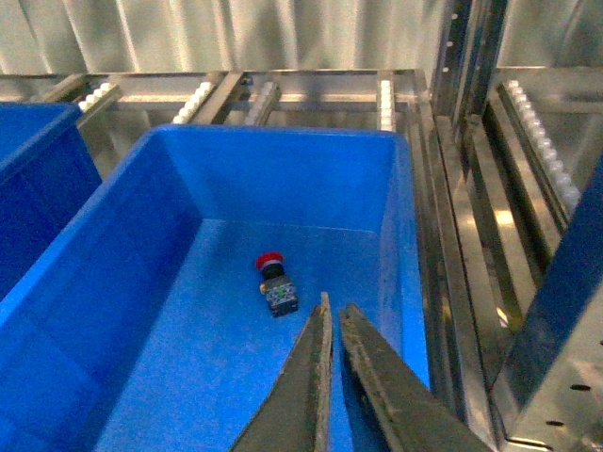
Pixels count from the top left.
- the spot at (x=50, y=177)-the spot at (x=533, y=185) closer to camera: The spot at (x=50, y=177)
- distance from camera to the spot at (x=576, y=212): 22.4 cm
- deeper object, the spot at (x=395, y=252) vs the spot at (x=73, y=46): The spot at (x=73, y=46)
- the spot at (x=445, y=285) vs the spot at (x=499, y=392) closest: The spot at (x=499, y=392)
